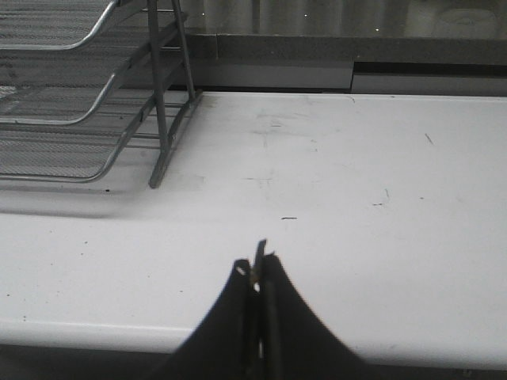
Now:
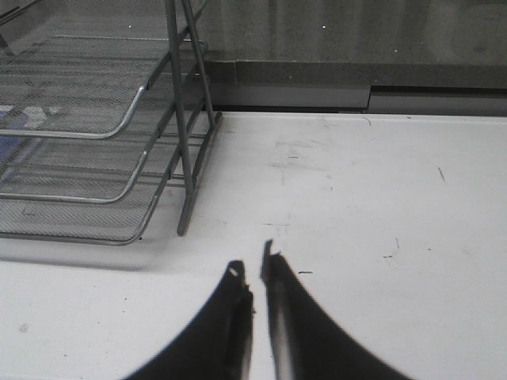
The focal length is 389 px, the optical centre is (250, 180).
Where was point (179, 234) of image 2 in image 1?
[151, 187]
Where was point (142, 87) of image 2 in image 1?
[112, 1]
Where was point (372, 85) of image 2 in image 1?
[355, 61]
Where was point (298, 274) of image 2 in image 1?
[281, 220]
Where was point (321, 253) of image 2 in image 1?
[306, 202]
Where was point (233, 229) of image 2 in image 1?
[211, 183]
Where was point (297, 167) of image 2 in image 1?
[280, 133]
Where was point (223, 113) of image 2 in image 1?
[203, 92]
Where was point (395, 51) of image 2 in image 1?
[377, 29]
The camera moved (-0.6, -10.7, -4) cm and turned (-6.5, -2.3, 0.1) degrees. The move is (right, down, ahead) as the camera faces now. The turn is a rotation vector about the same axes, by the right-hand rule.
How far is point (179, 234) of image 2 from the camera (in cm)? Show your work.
In image 1: (151, 187)
Lens distortion: small
Without the rotation = (151, 187) rotated by (6.5, 2.3, -0.1) degrees = (167, 143)
Disparity in y = 143 - 234 = -91 px
Pixels from centre = 143 - 180 = -37 px
Depth = (focal length · move down - pixels from centre · move ahead) / disparity = (389 · (-10.7) - (-37) · (-4)) / (-91) = (-4162.3 - 148) / (-91) = -4310.3 / (-91) = 47.4 cm
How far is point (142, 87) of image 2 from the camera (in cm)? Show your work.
In image 1: (112, 1)
Lens distortion: small
Without the rotation = (112, 1) rotated by (6.5, 2.3, -0.1) degrees = (121, -52)
Disparity in y = -52 - 87 = -139 px
Pixels from centre = -52 - 180 = -232 px
Depth = (focal length · move down - pixels from centre · move ahead) / disparity = (389 · (-10.7) - (-232) · (-4)) / (-139) = (-4162.3 - 928) / (-139) = -5090.3 / (-139) = 36.6 cm
